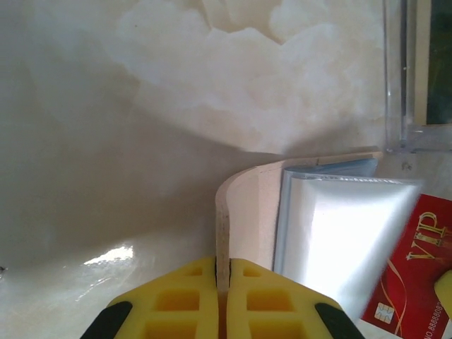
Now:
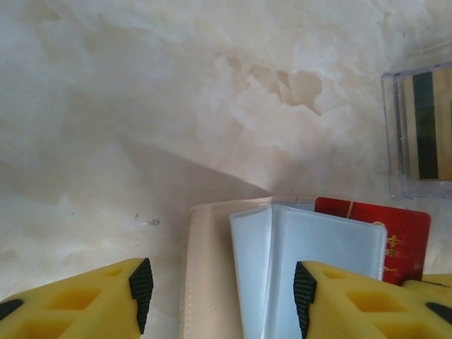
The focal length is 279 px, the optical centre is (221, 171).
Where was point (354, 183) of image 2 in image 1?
[337, 142]
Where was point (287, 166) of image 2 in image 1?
[228, 132]
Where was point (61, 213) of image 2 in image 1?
out of view
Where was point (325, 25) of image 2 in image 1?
out of view
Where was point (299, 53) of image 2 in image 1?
out of view
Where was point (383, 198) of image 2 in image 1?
[376, 155]
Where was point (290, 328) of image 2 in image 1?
out of view
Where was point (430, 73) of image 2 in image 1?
out of view
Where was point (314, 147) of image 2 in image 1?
[273, 96]
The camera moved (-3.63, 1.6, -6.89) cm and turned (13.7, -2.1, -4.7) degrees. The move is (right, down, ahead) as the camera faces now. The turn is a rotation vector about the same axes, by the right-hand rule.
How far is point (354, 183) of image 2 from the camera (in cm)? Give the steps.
Match in image 1: (337, 142)
Lens distortion: small
Without the rotation = (337, 142) rotated by (-13.7, 2.1, 4.7) degrees = (349, 219)
Disparity in y = 219 - 183 = 36 px
Pixels from centre = 219 - 171 = 48 px
Depth = (focal length * move down - pixels from centre * move ahead) / disparity = (279 * 1.6 - 48 * (-6.89)) / 36 = (446.4 - (-330.72)) / 36 = 777.12 / 36 = 21.6 cm
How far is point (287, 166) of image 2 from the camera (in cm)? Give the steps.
Match in image 1: (228, 132)
Lens distortion: small
Without the rotation = (228, 132) rotated by (-13.7, 2.1, 4.7) degrees = (239, 200)
Disparity in x = 239 - 287 = -48 px
Pixels from centre = 239 - 221 = 18 px
Depth = (focal length * move right - pixels from centre * move ahead) / disparity = (279 * (-3.63) - 18 * (-6.89)) / (-48) = (-1012.77 - (-124.02)) / (-48) = -888.75 / (-48) = 18.5 cm
